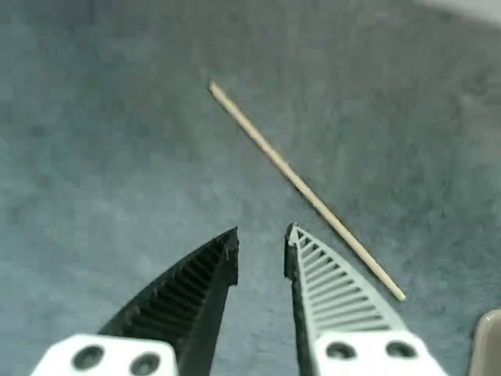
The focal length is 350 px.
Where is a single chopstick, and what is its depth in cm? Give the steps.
Position in the image: (301, 189)
Opposite edges: (210, 85), (403, 299)
Size in pixels = sqrt((403 - 210)^2 + (299 - 85)^2) = 288 px
Real size: about 19.6 cm
Depth = focal length * real size / size in pixels = 350 * 19.6 / 288 = 23.8 cm
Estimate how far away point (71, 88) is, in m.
0.257
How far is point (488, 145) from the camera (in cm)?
25.9
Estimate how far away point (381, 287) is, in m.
0.223
